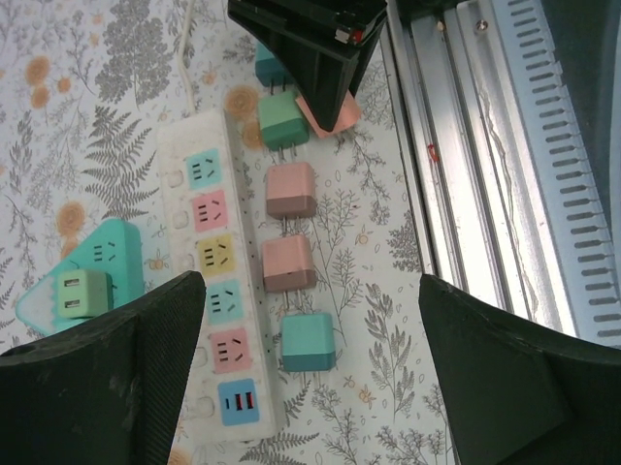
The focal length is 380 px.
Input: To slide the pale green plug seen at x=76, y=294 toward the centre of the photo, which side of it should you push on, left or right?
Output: left
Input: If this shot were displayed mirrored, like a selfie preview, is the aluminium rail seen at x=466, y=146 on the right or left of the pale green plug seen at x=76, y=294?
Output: left
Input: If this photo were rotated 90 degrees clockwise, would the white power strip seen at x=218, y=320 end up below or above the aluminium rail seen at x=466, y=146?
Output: above
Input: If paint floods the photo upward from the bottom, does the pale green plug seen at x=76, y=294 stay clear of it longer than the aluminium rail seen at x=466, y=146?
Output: no
